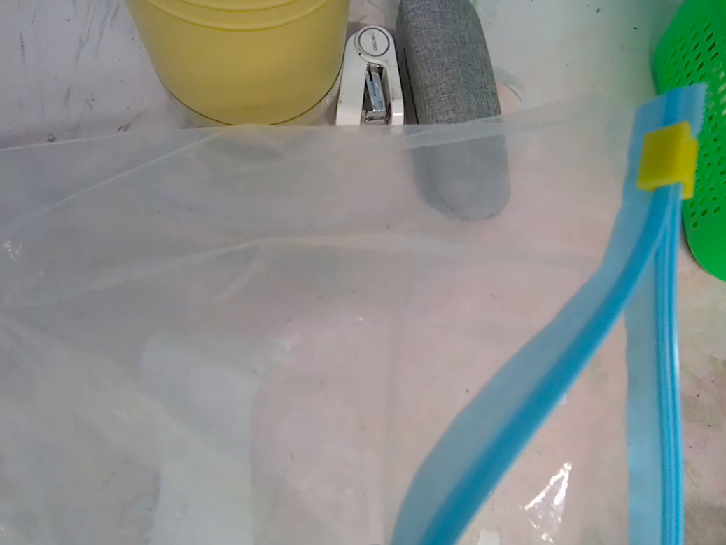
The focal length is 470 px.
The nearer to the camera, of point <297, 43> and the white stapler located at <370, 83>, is point <297, 43>.
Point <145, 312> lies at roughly 277 mm from the camera.
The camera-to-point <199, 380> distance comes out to 270 mm.
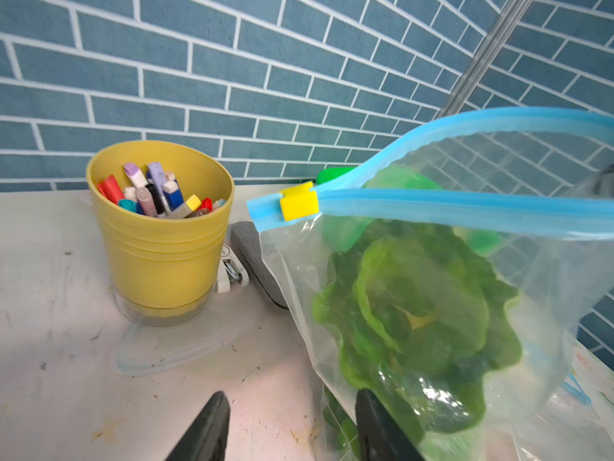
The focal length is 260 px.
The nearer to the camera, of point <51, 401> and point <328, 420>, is point <51, 401>.
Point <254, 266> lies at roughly 353 mm from the camera.
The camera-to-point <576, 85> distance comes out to 611 mm.
